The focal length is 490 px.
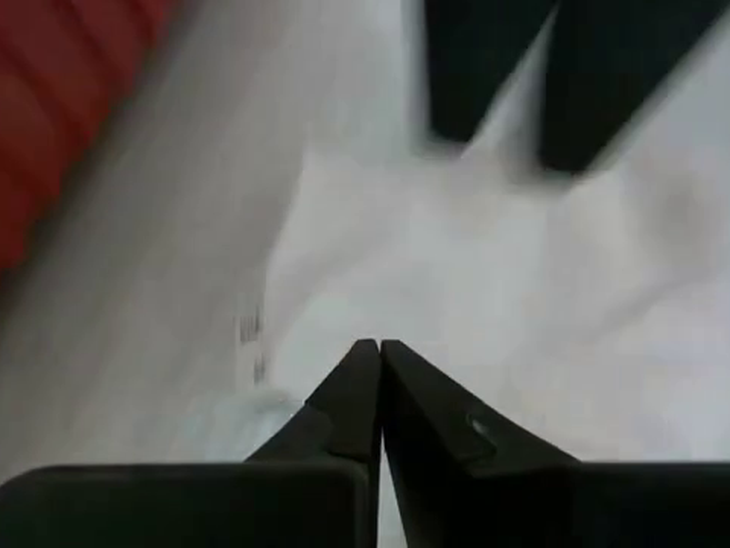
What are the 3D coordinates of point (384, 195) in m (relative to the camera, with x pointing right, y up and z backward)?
(0.007, 0.033, -0.207)

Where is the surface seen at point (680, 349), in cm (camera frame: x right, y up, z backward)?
(10.7, -2.6, -17.3)

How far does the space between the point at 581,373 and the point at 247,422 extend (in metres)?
0.118

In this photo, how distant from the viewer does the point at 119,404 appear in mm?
181

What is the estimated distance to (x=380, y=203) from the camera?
0.674ft

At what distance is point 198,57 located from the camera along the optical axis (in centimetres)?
24.8

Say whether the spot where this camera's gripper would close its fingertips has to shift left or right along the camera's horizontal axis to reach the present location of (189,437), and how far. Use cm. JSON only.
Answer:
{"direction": "left", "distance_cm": 6.6}

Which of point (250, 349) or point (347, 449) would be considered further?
point (250, 349)

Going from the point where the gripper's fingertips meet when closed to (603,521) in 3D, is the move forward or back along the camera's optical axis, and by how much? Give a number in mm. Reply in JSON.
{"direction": "back", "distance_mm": 73}

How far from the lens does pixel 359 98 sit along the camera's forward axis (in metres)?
0.228

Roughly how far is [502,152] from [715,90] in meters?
0.091

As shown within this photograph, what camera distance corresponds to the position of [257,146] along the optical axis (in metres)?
0.222

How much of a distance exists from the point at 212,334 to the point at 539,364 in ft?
0.397

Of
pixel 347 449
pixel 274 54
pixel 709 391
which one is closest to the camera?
pixel 347 449

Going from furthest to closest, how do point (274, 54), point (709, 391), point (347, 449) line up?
point (274, 54), point (709, 391), point (347, 449)

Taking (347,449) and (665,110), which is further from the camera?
(665,110)

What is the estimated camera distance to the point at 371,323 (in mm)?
186

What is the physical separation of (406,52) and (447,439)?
0.700 ft

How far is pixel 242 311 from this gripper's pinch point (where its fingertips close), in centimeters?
9.7

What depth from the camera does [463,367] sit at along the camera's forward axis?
17.6 centimetres

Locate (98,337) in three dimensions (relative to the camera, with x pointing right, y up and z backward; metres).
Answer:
(-0.109, -0.026, -0.192)

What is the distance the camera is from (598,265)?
0.187m

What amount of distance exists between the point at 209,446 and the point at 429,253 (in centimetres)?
10.9

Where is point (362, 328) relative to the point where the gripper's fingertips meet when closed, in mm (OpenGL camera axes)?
(-4, 0, -75)

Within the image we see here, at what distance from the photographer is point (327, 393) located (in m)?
0.078

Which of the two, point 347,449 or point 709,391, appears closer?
point 347,449

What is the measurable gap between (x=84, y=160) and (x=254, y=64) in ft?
0.312
